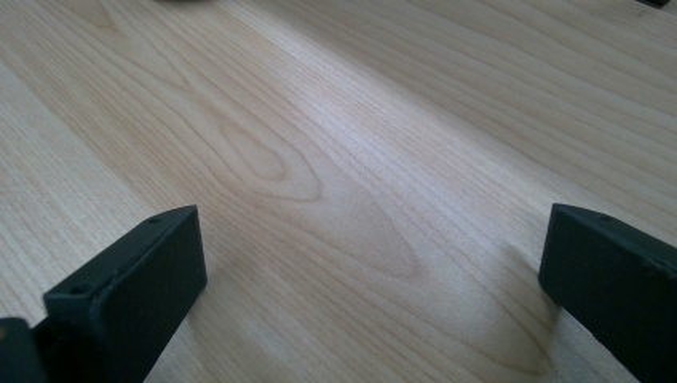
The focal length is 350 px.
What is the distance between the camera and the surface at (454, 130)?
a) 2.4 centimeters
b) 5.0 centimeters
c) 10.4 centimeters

c

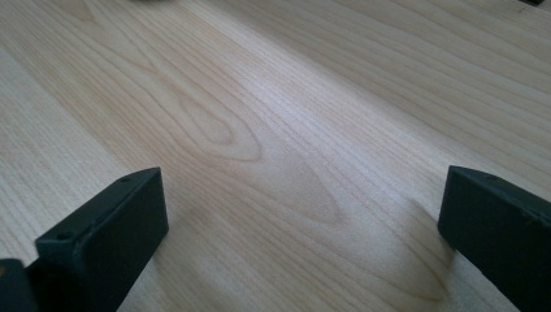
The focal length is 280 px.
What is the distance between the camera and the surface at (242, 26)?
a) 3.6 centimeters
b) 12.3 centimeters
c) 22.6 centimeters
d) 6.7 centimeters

b

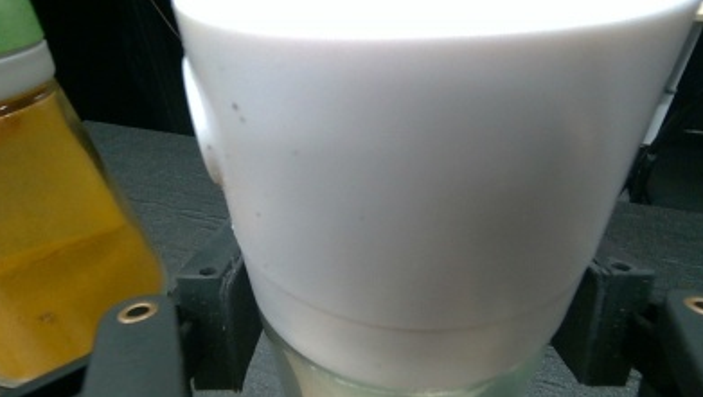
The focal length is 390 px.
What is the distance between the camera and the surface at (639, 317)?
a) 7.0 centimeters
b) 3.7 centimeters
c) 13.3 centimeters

a

